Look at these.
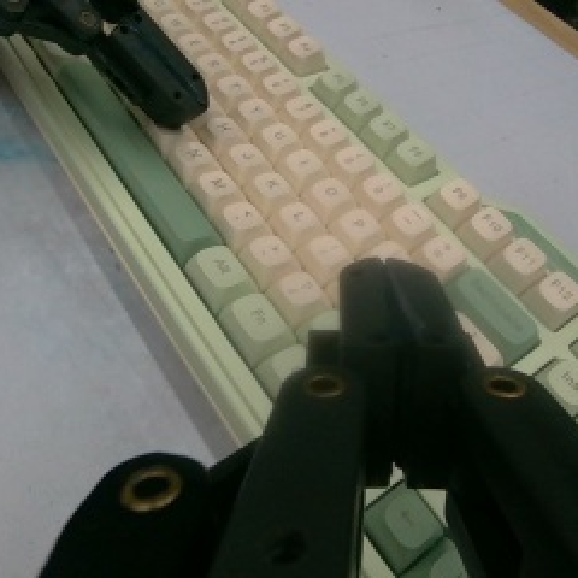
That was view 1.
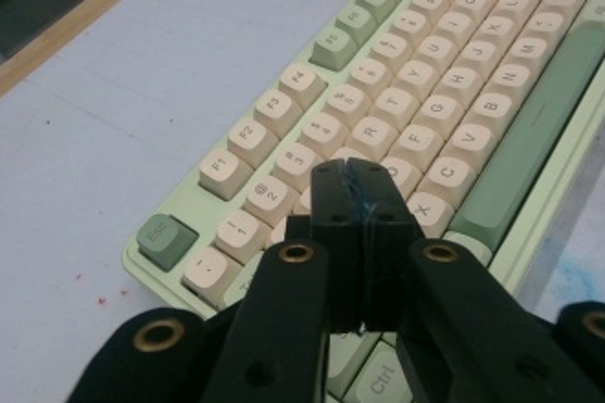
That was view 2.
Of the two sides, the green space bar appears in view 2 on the right.
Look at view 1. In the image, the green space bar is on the left.
